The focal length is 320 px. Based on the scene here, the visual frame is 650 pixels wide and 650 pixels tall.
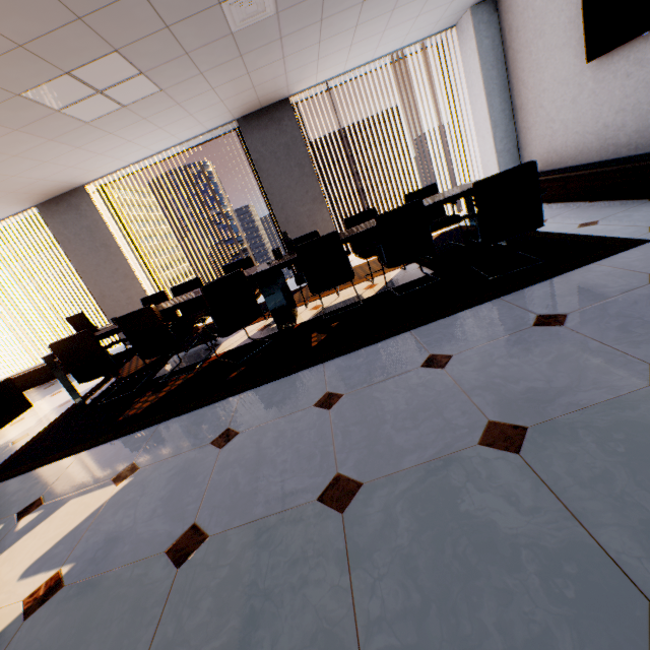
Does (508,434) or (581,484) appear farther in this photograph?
(508,434)

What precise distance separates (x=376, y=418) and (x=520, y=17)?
6.20 meters

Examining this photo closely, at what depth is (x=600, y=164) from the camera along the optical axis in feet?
13.4

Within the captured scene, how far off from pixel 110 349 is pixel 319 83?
6.85 meters

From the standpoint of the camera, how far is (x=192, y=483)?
6.17 feet

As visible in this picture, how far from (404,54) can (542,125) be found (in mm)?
2750

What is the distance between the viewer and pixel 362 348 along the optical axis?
2.67 meters

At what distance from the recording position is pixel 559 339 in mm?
1851

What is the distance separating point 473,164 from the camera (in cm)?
642

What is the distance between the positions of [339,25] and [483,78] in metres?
2.75

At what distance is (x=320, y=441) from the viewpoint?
1.81 meters

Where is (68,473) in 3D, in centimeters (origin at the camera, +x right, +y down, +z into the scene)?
(-202, 117, 256)

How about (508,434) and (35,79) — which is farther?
(35,79)

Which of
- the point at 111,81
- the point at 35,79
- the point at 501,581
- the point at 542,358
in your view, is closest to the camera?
the point at 501,581

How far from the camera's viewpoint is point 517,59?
496cm

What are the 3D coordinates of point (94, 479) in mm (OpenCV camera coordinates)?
(-1646, 1109, 2326)

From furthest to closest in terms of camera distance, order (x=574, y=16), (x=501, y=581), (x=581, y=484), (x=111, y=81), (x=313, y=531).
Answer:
(x=574, y=16) → (x=111, y=81) → (x=313, y=531) → (x=581, y=484) → (x=501, y=581)

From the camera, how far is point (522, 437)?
136cm

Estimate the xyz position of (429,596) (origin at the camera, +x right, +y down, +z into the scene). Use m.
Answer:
(0.31, 0.82, 0.98)

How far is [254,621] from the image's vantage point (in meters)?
1.09

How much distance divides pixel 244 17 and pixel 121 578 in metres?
4.42

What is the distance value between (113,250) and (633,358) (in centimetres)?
745

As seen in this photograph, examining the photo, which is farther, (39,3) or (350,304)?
(350,304)
